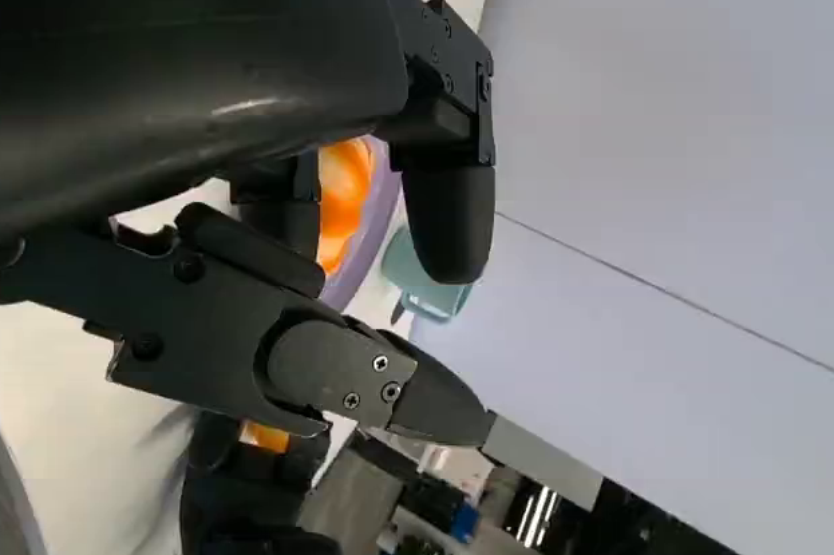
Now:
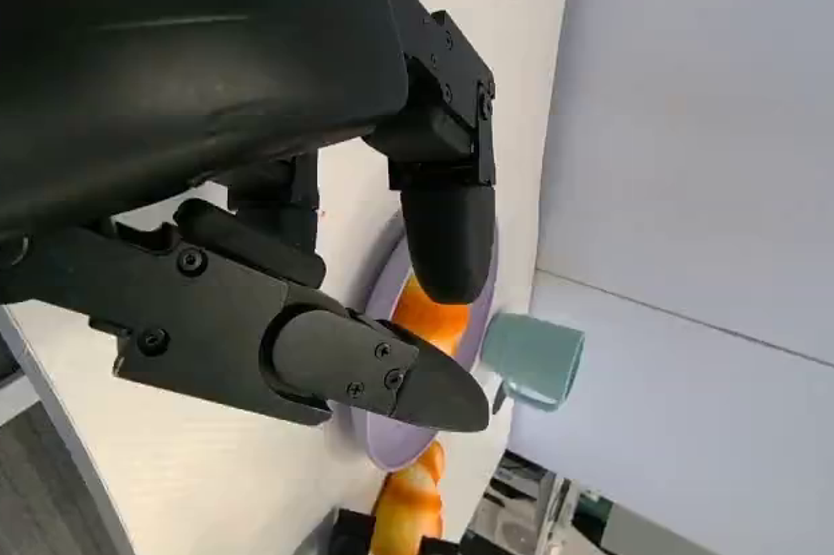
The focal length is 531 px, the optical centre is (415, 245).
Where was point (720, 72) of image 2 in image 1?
[642, 16]
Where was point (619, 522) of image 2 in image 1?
[500, 431]
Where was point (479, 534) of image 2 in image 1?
[377, 437]
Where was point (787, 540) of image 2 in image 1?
[630, 447]
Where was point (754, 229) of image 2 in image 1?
[648, 173]
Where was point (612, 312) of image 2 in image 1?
[513, 239]
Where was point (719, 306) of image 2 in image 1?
[607, 243]
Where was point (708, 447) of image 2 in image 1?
[580, 367]
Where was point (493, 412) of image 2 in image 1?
[391, 323]
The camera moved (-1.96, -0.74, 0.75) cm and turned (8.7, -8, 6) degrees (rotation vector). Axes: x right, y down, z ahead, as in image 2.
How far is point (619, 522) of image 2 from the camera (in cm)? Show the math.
Match in image 1: (500, 431)
Lens distortion: small
With the camera's turn undone = (500, 431) rotated by (-8.7, 8, -6) degrees = (613, 521)
Shift in x = 613 - 619 = -6 px, too small to triangulate
Estimated depth ≈ 165.4 cm
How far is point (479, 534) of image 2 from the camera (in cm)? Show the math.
Match in image 1: (377, 437)
Lens distortion: small
With the camera's turn undone = (377, 437) rotated by (-8.7, 8, -6) degrees = (477, 534)
Shift in x = 477 - 479 = -2 px, too small to triangulate
Estimated depth ≈ 377.7 cm
